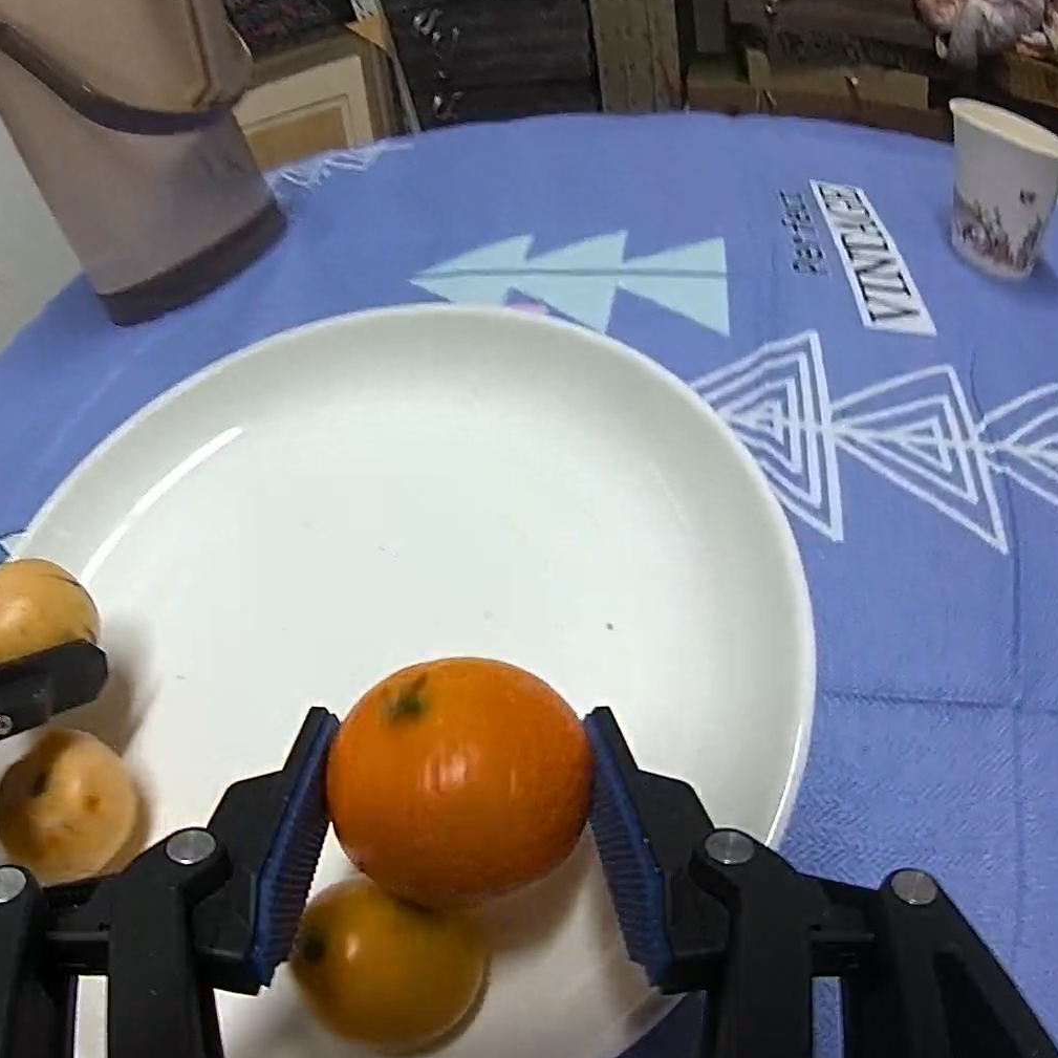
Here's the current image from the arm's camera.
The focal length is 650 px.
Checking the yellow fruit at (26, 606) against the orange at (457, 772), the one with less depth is the orange.
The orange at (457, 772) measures 4.4 centimeters across.
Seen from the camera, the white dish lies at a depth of 21.4 centimeters.
